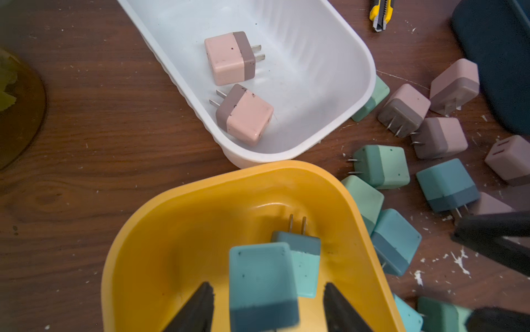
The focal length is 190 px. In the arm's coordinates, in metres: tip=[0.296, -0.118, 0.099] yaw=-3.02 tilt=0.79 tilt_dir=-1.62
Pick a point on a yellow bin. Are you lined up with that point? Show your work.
Yellow bin: at (174, 242)
Where the gripper would land if lowered straight down: (265, 285)
Error right in the image ≈ -0.067 m
Error up in the image ≈ 0.020 m
Image right, in the arm's axes = (cos(yaw), sin(yaw)) = (cos(-3.02), sin(-3.02)) = (-0.993, -0.121)
Image up, in the arm's axes = (-sin(yaw), cos(yaw)) = (0.121, -0.993)
Move = error right × image right + error up × image up = -0.067 × (-0.993, -0.121) + 0.020 × (0.121, -0.993) = (0.069, -0.012) m
Target = tip + move = (0.296, -0.118) + (0.069, -0.012) = (0.365, -0.130) m
Distance to move = √(0.069² + (-0.012)²) = 0.070 m
Lined up (within 0.02 m)? 0.070 ≥ 0.02, so no
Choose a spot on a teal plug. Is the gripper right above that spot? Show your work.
Teal plug: at (379, 161)
Where the gripper would land if lowered straight down: (265, 285)
Error right in the image ≈ 0.130 m
Error up in the image ≈ 0.095 m
Image right, in the arm's axes = (cos(yaw), sin(yaw)) = (cos(-3.02), sin(-3.02)) = (-0.993, -0.121)
Image up, in the arm's axes = (-sin(yaw), cos(yaw)) = (0.121, -0.993)
Move = error right × image right + error up × image up = 0.130 × (-0.993, -0.121) + 0.095 × (0.121, -0.993) = (-0.118, -0.110) m
Target = tip + move = (0.296, -0.118) + (-0.118, -0.110) = (0.178, -0.228) m
Distance to move = √((-0.118)² + (-0.110)²) = 0.161 m
Lined up (within 0.02 m)? 0.161 ≥ 0.02, so no
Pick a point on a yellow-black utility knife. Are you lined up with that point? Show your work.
Yellow-black utility knife: at (381, 10)
Where the gripper would land if lowered straight down: (265, 285)
Error right in the image ≈ 0.186 m
Error up in the image ≈ 0.326 m
Image right, in the arm's axes = (cos(yaw), sin(yaw)) = (cos(-3.02), sin(-3.02)) = (-0.993, -0.121)
Image up, in the arm's axes = (-sin(yaw), cos(yaw)) = (0.121, -0.993)
Move = error right × image right + error up × image up = 0.186 × (-0.993, -0.121) + 0.326 × (0.121, -0.993) = (-0.145, -0.346) m
Target = tip + move = (0.296, -0.118) + (-0.145, -0.346) = (0.151, -0.464) m
Distance to move = √((-0.145)² + (-0.346)²) = 0.375 m
Lined up (within 0.02 m)? 0.375 ≥ 0.02, so no
